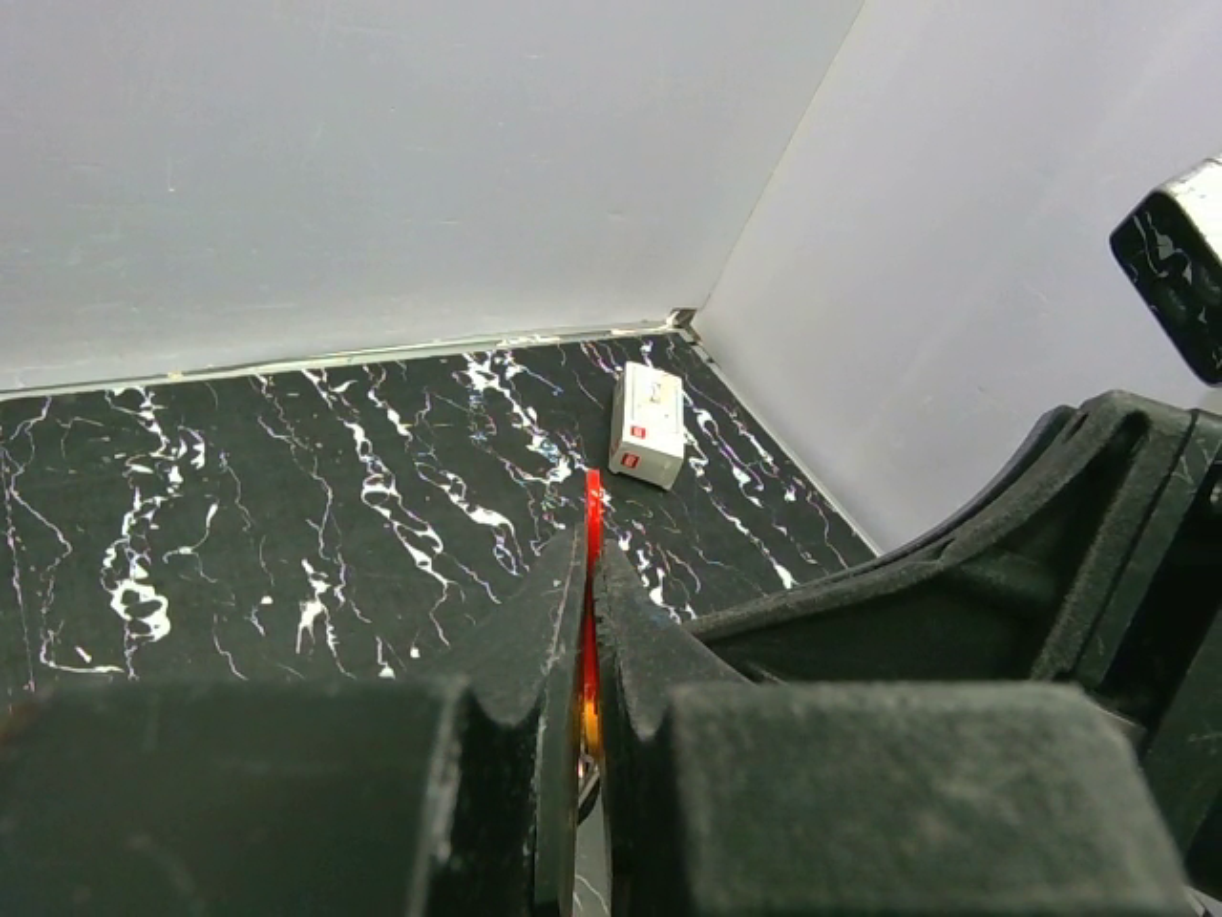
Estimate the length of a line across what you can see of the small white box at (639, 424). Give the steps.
Physical size ≈ 5.8 cm
Endpoints: (614, 422), (682, 428)
Apparent size = √((682 - 614)² + (428 - 422)²) = 68 px
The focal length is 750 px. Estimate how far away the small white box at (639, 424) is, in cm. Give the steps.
Distance = focal length · physical size / apparent size = 750 · 5.8 / 68 = 64.0 cm
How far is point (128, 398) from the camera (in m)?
0.500
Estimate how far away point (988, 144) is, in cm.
57.1
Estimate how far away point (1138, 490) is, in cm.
12.2
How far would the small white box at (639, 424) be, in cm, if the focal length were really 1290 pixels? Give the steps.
Distance = focal length · physical size / apparent size = 1290 · 5.8 / 68 = 110.0 cm
